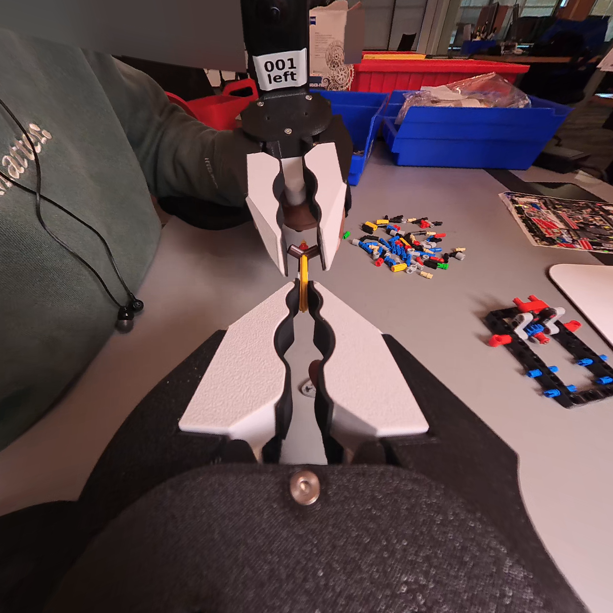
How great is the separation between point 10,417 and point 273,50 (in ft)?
0.977

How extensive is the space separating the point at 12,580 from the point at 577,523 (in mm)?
276

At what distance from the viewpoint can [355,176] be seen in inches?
17.55

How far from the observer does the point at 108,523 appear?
0.157ft

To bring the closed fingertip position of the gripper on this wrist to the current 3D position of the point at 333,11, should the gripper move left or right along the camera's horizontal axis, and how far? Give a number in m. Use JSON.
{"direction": "right", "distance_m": 0.094}

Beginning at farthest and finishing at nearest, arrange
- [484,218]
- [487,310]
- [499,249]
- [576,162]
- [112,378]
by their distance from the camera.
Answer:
[576,162] > [484,218] > [499,249] > [487,310] > [112,378]

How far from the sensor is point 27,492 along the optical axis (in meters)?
0.149

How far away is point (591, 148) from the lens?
2.857m

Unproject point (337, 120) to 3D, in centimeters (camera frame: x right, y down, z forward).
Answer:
(2.5, -14.8, 20.5)

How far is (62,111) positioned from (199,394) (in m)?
0.280

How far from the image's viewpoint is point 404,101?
0.609 m

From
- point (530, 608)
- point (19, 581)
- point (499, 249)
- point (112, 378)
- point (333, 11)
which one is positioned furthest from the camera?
point (333, 11)

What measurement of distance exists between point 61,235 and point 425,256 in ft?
1.127

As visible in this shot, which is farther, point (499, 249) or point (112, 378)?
point (499, 249)

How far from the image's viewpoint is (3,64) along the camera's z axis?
172 mm

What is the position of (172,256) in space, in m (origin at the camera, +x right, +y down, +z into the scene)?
(-0.162, -0.060, 0.312)

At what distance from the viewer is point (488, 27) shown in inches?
111.86

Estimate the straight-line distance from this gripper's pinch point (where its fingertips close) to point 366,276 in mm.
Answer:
152

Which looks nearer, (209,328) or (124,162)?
(209,328)

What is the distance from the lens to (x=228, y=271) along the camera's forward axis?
0.294 metres

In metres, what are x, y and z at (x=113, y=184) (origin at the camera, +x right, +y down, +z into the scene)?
(-0.188, -0.119, 0.251)

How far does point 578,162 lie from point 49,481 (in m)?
0.865

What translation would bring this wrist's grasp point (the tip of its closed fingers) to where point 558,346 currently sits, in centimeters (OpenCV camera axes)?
(21.8, 4.9, 6.9)

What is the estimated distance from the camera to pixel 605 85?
137.62 inches

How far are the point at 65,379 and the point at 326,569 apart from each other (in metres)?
0.232

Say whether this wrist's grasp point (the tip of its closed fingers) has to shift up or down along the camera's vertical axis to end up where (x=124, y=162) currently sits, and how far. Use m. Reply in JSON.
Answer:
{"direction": "up", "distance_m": 0.135}
